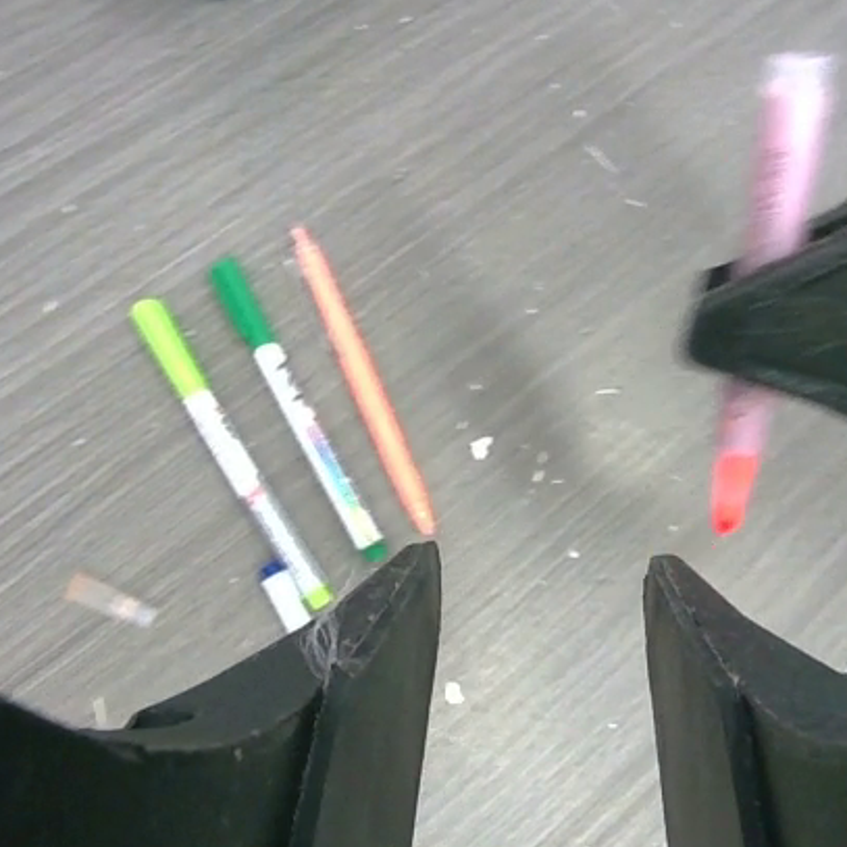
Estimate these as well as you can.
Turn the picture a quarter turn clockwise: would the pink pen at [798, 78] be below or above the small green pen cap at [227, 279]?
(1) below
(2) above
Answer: 1
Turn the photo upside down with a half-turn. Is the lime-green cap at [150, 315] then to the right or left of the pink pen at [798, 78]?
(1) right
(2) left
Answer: 1
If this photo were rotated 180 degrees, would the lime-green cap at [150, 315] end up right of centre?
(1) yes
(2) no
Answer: 1
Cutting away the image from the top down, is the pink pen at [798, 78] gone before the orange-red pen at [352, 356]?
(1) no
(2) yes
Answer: 2
